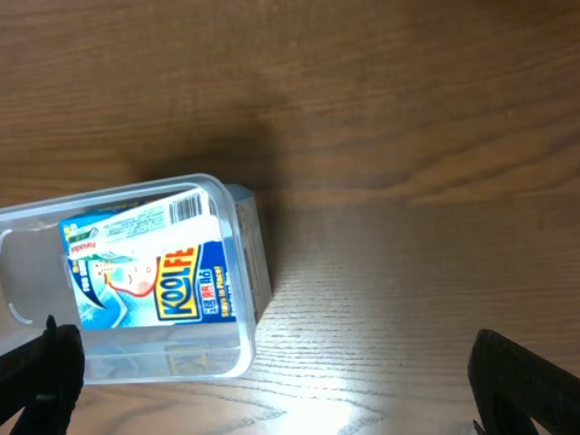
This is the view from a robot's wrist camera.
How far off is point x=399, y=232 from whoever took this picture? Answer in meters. ~0.314m
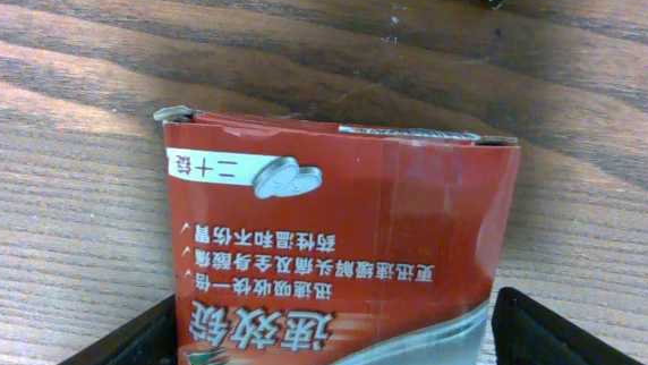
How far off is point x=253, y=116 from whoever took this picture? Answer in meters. ~0.099m
